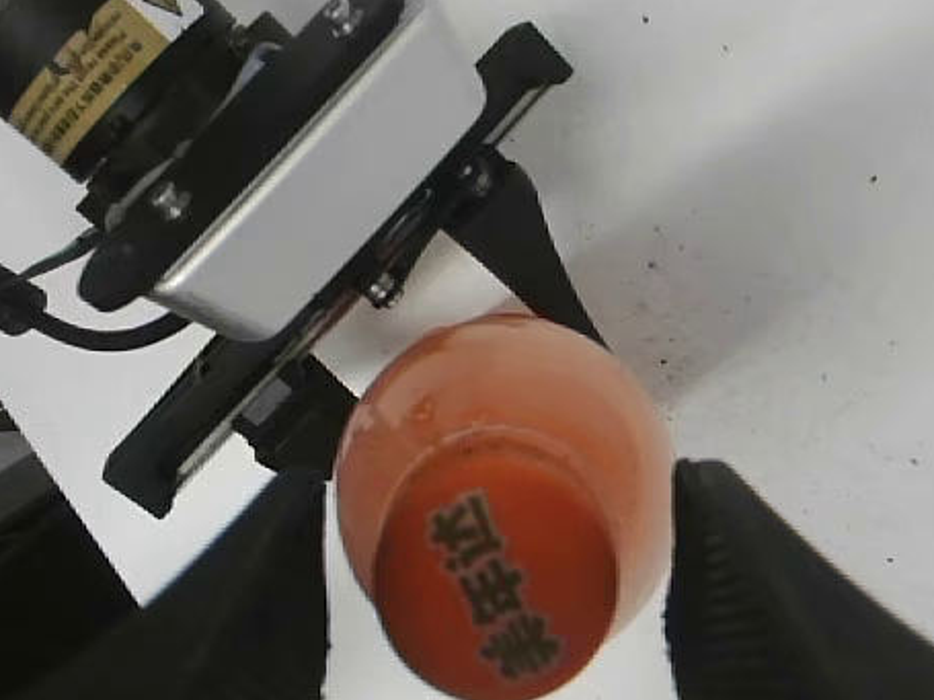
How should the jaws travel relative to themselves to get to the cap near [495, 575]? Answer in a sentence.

Relative to the gripper's fingertips, the cap near [495, 575] is positioned 0.1 cm to the left, 0.0 cm down and 0.5 cm back.

